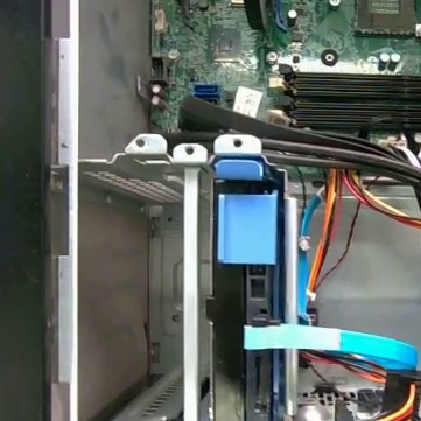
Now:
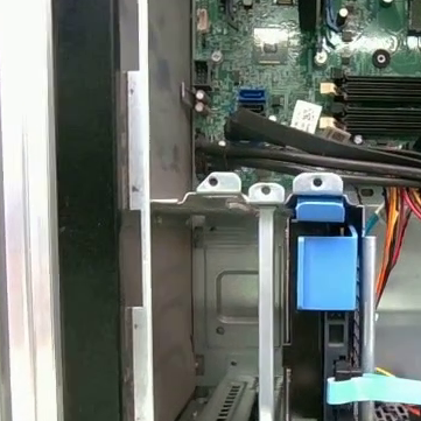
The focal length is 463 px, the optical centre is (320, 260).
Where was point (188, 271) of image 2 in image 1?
[143, 258]
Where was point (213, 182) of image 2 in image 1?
[141, 143]
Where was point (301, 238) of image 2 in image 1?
[222, 195]
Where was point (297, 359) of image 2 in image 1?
[221, 314]
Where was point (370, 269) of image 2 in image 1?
[291, 230]
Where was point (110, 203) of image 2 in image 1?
[38, 159]
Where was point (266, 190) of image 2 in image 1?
[190, 151]
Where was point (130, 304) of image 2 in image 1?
[56, 254]
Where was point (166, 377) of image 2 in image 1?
[112, 352]
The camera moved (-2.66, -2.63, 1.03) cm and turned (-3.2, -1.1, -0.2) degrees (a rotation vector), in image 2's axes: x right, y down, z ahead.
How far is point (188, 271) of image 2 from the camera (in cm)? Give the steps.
Match in image 1: (143, 258)
Lens distortion: small
Corrected for the turn = (143, 258) rotated by (3.2, 1.1, 0.2) degrees = (153, 232)
Shift in y = 232 - 271 = -39 px
Pixels from centre = 232 - 260 = -28 px
Depth = (focal length · move down - pixels from centre · move ahead) / shift = (463 · (-2.63) - (-28) · 1.03) / (-39) = (-1217.69 - (-28.84)) / (-39) = -1188.85 / (-39) = 30.5 cm
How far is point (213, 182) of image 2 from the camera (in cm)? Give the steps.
Match in image 1: (141, 143)
Lens distortion: small
Corrected for the turn = (141, 143) rotated by (3.2, 1.1, 0.2) degrees = (149, 115)
Shift in y = 115 - 182 = -67 px
Pixels from centre = 115 - 260 = -145 px
Depth = (focal length · move down - pixels from centre · move ahead) / shift = (463 · (-2.63) - (-145) · 1.03) / (-67) = (-1217.69 - (-149.35)) / (-67) = -1068.34 / (-67) = 15.9 cm
